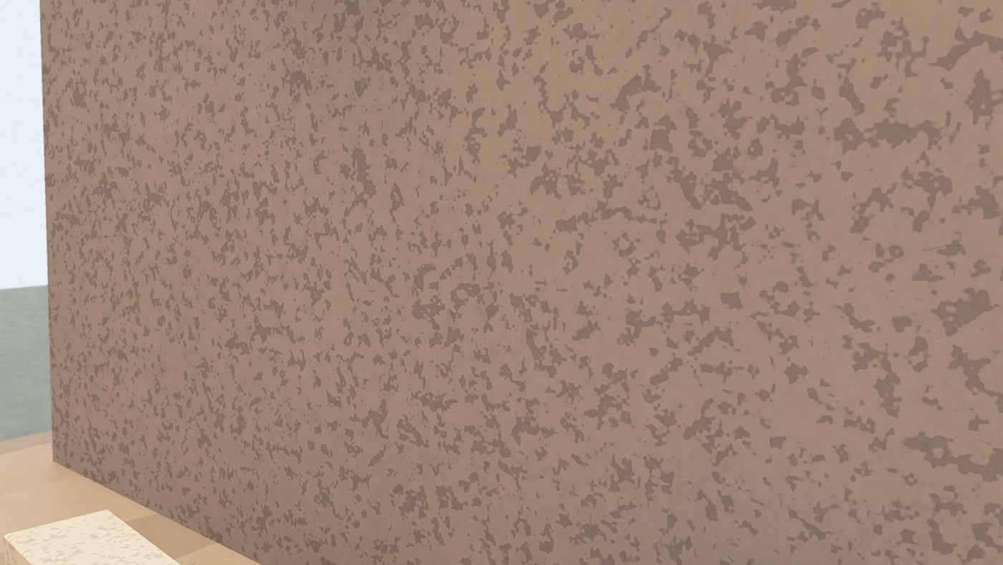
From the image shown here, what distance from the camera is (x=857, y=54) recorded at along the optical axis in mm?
170

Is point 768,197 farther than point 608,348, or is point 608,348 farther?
point 608,348

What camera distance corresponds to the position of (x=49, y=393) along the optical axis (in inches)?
109.26

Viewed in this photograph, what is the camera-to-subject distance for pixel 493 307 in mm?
229

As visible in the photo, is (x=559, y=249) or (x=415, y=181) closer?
(x=559, y=249)

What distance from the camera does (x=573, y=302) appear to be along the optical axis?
0.702ft

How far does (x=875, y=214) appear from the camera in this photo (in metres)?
0.171

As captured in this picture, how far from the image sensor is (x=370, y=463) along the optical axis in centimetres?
26.1

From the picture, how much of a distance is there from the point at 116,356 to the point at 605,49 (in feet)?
0.732

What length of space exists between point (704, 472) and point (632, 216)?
56mm

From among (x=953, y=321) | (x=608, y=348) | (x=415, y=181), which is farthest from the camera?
(x=415, y=181)

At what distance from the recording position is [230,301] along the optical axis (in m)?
0.294

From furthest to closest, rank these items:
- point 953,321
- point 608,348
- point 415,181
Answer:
point 415,181
point 608,348
point 953,321

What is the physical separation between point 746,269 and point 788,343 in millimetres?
16

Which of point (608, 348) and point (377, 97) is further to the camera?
point (377, 97)

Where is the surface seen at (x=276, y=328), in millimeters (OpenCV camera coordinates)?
(-66, 14, 281)

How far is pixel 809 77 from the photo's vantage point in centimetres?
17.6

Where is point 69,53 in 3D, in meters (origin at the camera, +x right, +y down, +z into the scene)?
(-0.155, -0.082, 0.339)

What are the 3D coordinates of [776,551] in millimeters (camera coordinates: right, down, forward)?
(55, 54, 189)

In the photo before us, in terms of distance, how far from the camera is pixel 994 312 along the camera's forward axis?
16.1 centimetres

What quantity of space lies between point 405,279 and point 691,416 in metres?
0.085

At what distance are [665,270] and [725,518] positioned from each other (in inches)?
2.07

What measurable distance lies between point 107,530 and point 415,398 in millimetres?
82
